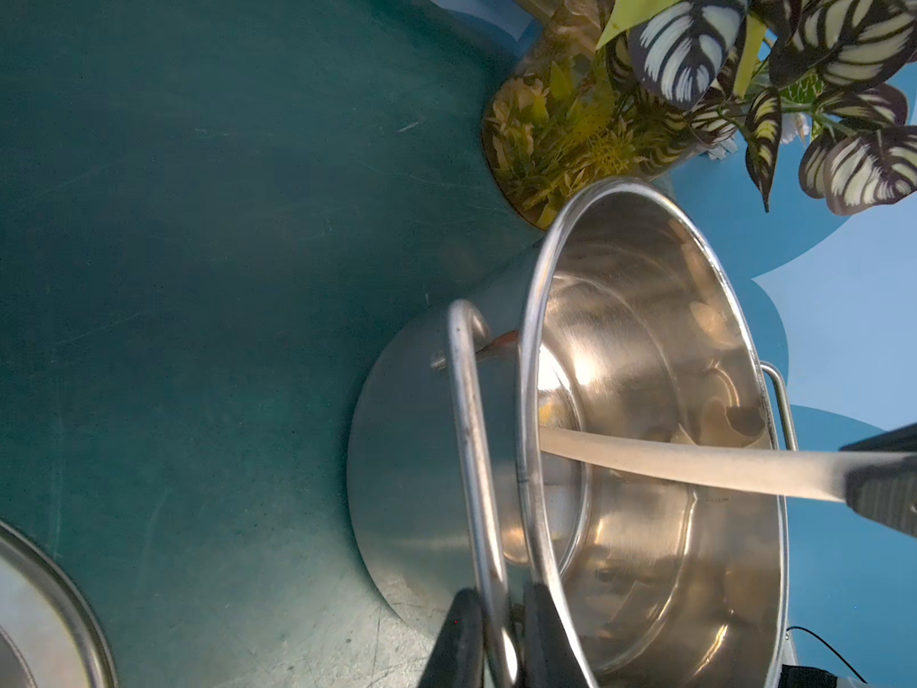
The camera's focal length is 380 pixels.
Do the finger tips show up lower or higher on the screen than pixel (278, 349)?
lower
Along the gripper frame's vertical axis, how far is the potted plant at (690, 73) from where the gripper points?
up by 4.8 in
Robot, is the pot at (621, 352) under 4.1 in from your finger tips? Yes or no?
no
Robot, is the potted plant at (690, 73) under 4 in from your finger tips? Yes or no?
no
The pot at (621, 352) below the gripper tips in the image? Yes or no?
no
